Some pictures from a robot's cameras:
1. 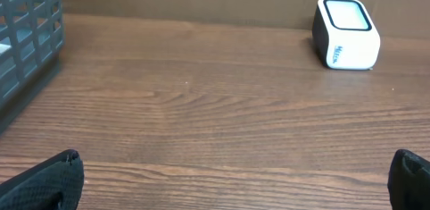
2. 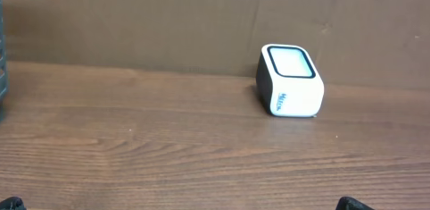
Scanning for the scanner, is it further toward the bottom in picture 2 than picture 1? yes
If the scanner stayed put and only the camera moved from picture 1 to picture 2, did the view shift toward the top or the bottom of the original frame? the top
